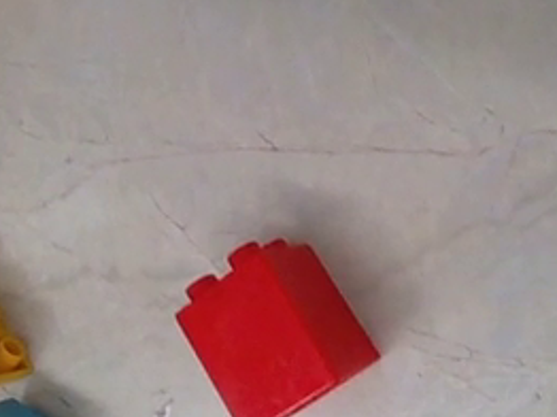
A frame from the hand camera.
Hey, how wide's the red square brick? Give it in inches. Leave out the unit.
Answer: 1.7
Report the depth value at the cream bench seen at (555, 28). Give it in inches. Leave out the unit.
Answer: 8.1
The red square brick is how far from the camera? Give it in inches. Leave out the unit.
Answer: 8.2
